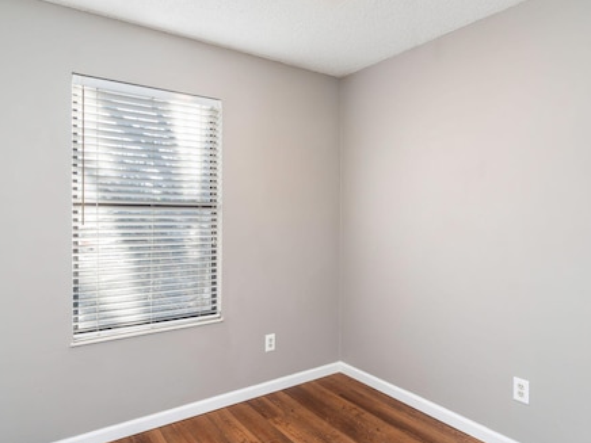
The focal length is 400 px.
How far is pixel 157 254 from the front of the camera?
2477 millimetres

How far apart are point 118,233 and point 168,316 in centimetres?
61

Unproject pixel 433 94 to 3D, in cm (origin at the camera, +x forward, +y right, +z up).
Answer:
(259, 89, 83)

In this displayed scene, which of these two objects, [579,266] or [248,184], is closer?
[579,266]

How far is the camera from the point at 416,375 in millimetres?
2706

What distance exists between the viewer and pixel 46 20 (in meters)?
2.09

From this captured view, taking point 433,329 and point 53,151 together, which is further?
point 433,329

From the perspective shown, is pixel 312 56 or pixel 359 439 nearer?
pixel 359 439

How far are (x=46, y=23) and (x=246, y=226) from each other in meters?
1.62

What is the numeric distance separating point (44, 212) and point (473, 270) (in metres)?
2.43

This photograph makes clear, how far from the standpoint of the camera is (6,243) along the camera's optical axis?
2.00m

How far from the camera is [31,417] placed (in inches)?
80.9

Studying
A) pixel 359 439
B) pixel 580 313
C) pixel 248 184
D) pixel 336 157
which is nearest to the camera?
pixel 580 313

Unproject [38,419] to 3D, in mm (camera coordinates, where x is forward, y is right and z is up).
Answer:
(2072, -1347, -1037)

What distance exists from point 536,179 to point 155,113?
219 centimetres

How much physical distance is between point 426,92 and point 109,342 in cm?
250

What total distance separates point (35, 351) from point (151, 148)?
1.28 meters

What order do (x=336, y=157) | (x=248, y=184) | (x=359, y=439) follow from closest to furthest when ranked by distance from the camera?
(x=359, y=439)
(x=248, y=184)
(x=336, y=157)

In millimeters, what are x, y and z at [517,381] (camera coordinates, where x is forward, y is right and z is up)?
(2167, 1199, -866)

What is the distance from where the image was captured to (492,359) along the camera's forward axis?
89.9 inches

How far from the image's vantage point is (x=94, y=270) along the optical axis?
226 centimetres

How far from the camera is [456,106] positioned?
8.06ft

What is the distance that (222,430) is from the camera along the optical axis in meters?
2.41
